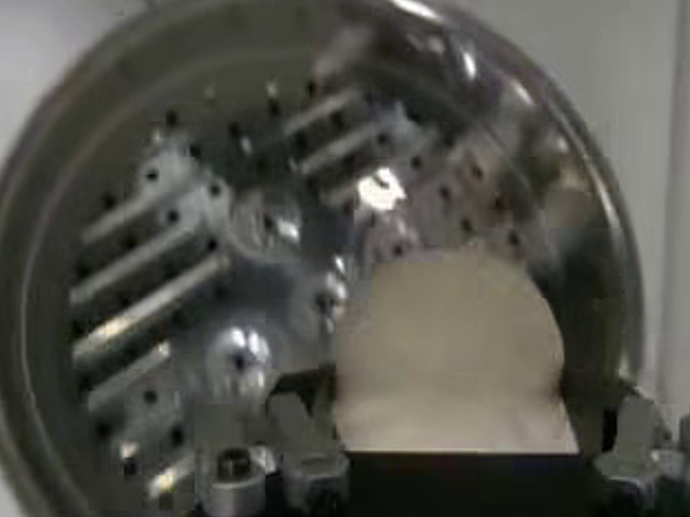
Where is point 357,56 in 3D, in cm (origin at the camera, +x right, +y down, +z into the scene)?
(0.7, -11.5, 40.7)

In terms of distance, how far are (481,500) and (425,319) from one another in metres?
0.08

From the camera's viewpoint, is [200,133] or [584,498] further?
[200,133]

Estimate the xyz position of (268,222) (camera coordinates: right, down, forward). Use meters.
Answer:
(-0.039, -0.020, 0.388)

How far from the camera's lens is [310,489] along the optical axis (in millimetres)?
148

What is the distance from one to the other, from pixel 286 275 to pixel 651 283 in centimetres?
35.7

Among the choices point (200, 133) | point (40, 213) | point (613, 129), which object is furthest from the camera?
point (613, 129)

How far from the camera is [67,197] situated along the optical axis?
361 mm

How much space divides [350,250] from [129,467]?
14.9 centimetres

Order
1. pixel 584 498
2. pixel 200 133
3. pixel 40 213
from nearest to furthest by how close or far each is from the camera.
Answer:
1. pixel 584 498
2. pixel 40 213
3. pixel 200 133

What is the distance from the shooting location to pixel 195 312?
1.226 feet

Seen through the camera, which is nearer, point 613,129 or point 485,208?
point 485,208

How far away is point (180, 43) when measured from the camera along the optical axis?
35.4 centimetres

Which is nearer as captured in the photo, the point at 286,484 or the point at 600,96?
the point at 286,484

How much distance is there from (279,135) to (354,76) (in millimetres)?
57

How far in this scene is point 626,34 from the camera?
630 millimetres

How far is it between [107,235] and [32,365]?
0.236 feet

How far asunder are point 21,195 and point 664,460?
266mm

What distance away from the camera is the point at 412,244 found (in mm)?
398

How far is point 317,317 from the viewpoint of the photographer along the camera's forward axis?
382mm

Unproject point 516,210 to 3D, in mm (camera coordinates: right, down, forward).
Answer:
(99, -27, 408)

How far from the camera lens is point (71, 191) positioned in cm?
36.1

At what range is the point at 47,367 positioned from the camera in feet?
1.13
